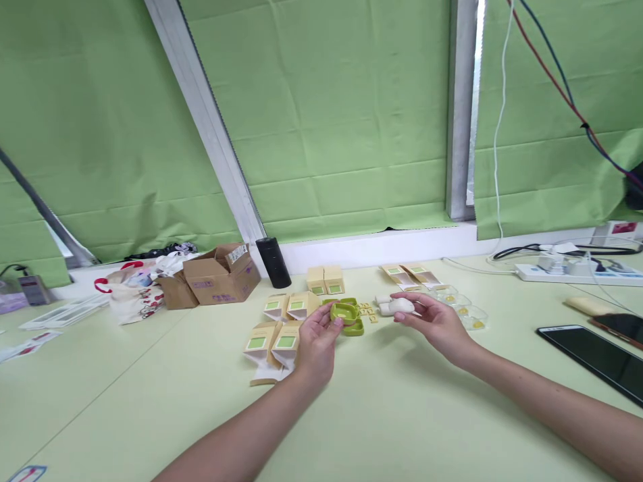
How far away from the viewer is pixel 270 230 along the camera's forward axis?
0.86 meters

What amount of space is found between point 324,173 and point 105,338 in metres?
0.90

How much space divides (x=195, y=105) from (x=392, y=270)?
34.28 inches

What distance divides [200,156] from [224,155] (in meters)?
0.08

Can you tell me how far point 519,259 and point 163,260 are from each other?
3.846 ft

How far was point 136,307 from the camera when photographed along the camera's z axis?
2.175ft

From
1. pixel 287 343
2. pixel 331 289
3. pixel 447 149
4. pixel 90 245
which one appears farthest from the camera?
pixel 90 245

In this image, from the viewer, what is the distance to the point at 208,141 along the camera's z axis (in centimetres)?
67.7

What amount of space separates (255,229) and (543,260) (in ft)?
2.94

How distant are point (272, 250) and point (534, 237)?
88.3cm

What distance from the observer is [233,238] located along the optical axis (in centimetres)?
87.5

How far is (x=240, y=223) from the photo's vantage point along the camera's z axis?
811mm

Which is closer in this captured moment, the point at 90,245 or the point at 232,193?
the point at 232,193

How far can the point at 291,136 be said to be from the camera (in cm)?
67.2

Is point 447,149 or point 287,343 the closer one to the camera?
point 287,343

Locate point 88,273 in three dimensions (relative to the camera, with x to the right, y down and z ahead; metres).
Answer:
(-0.994, 0.183, 0.912)

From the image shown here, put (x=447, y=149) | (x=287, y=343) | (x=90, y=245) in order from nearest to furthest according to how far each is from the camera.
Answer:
(x=287, y=343) < (x=447, y=149) < (x=90, y=245)

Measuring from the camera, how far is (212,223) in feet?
2.82

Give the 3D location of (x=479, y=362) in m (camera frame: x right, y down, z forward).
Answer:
(0.207, 0.212, 0.289)

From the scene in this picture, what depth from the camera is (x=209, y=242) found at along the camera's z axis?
89.4 cm

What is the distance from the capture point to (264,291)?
28.66 inches

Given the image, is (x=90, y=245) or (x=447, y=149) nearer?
(x=447, y=149)

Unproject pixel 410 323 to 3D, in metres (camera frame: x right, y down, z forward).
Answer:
(0.140, 0.173, 0.346)
